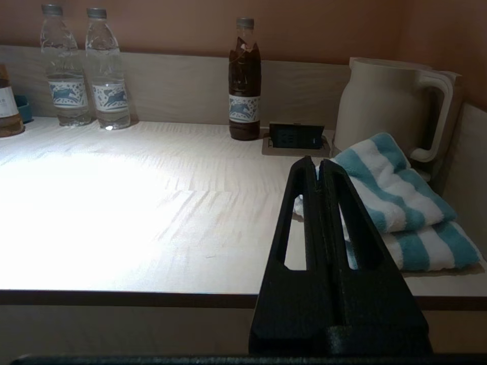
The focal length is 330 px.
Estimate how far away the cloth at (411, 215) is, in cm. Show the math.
True size ≈ 18.8 cm
Edges: (364, 140), (445, 269)
Size in the image = √((445 − 364)² + (269 − 140)²) = 152 px
Depth = focal length × true size ÷ size in the image = 330 × 18.8 ÷ 152 = 40.8 cm
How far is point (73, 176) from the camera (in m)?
0.504
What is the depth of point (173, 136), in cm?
68.7
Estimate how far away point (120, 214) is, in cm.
42.0
